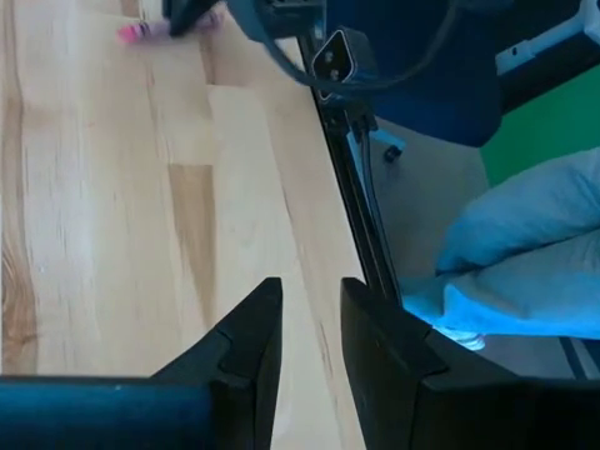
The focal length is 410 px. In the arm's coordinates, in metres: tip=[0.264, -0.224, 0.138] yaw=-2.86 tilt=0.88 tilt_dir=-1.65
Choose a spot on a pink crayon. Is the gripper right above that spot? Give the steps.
Pink crayon: pixel (145, 31)
Going straight down, the gripper lands at: (194, 368)
Error right in the picture ≈ -0.062 m
Error up in the picture ≈ 0.238 m
Picture right, in the arm's axes = (cos(yaw), sin(yaw)) = (cos(-2.86), sin(-2.86)) = (-0.961, -0.278)
Picture up, in the arm's axes = (-sin(yaw), cos(yaw)) = (0.278, -0.961)
Move = error right * picture right + error up * picture up = -0.062 * (-0.961, -0.278) + 0.238 * (0.278, -0.961) = (0.126, -0.211) m
Target = tip + move = (0.264, -0.224) + (0.126, -0.211) = (0.390, -0.435) m
Length of the move = sqrt(0.126^2 + (-0.211)^2) = 0.246 m
Lined up (within 0.02 m)? 0.246 >= 0.02, so no
